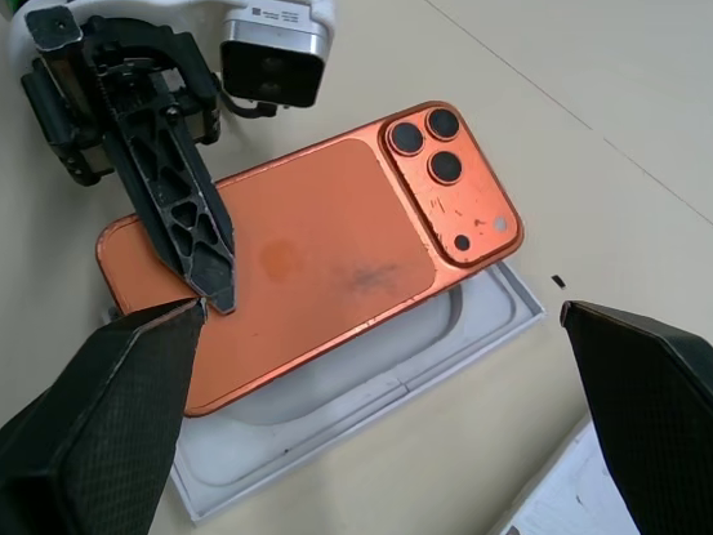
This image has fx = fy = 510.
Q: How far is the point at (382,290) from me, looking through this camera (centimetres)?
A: 20.3
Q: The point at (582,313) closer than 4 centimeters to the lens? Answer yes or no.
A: No
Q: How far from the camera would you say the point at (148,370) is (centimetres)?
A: 7.4
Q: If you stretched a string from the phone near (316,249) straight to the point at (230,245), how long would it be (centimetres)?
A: 3.6
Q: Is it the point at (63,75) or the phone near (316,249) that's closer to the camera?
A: point at (63,75)
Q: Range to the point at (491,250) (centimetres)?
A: 21.8
